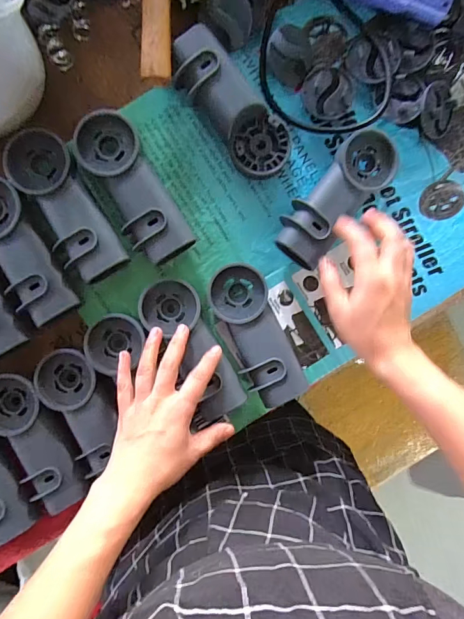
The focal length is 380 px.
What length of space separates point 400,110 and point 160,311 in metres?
0.350

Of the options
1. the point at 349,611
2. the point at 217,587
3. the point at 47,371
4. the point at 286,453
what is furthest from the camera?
the point at 286,453

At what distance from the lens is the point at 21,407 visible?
0.419 metres

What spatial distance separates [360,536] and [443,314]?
507mm

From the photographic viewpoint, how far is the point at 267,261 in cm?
44.2

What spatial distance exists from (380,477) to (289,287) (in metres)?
0.521

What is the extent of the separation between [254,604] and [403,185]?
0.432 metres

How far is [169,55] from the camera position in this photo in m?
0.376

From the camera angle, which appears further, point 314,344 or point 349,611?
point 314,344

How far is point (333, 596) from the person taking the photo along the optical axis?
201 mm

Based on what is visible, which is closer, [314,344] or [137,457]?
[137,457]

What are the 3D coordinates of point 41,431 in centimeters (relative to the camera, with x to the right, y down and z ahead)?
(-20.9, 13.5, 41.4)

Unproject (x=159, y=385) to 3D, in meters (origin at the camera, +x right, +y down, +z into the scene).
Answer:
(-0.071, 0.074, 0.367)

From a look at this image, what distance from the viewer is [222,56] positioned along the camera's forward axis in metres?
0.387

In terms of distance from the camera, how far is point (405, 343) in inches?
13.45

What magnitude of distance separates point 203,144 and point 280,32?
13.7 centimetres

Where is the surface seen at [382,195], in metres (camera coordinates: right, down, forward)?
(0.179, -0.135, 0.447)

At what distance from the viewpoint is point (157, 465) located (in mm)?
336

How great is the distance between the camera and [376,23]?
1.390ft

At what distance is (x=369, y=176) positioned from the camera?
0.418 meters

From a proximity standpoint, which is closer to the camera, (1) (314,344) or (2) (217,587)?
(2) (217,587)

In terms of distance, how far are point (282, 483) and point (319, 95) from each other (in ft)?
1.441

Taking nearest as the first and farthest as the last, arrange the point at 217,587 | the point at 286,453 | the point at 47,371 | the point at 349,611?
the point at 349,611 < the point at 217,587 < the point at 47,371 < the point at 286,453
